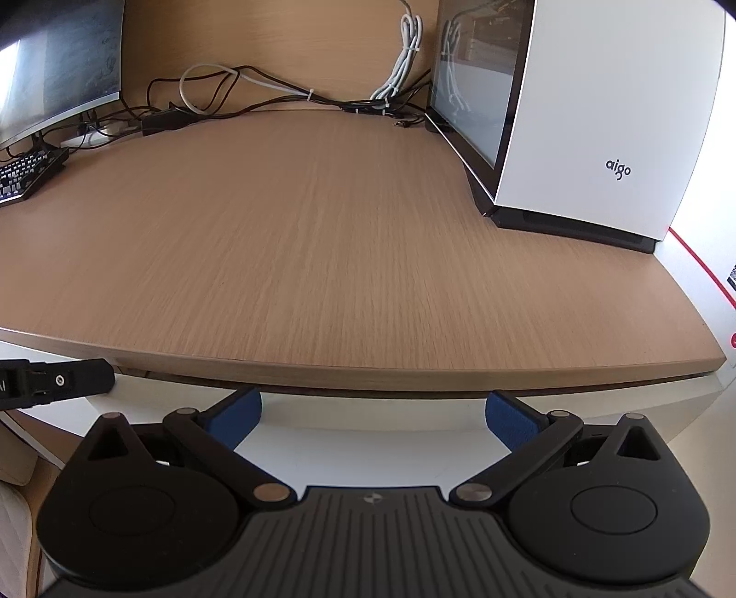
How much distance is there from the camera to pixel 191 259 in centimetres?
21.4

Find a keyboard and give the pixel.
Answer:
(28, 175)

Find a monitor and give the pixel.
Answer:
[55,69]

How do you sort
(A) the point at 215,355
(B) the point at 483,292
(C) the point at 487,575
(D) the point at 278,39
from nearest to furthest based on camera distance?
(C) the point at 487,575 → (A) the point at 215,355 → (B) the point at 483,292 → (D) the point at 278,39

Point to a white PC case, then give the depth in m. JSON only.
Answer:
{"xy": [598, 115], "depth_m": 0.202}

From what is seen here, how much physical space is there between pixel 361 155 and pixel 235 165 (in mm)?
149

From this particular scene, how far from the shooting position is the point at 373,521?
0.05 m

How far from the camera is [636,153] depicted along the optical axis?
220 mm

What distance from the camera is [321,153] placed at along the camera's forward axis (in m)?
0.37

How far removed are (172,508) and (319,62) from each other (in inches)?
26.12

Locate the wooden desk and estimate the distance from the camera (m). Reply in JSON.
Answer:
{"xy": [345, 258], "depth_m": 0.227}

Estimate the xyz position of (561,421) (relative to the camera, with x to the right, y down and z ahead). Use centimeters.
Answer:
(5.1, 3.0, 8.1)

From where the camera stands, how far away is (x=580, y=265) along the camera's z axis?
253 mm

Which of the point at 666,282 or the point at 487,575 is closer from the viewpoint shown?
the point at 487,575

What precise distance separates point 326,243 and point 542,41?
223 mm

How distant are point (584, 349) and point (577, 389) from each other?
0.03 m

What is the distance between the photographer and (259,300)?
193mm

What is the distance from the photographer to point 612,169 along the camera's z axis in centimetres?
23.6

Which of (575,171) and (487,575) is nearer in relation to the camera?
(487,575)

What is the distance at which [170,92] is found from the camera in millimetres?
479

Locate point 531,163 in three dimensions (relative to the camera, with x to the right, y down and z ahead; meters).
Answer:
(0.126, -0.120, 0.240)
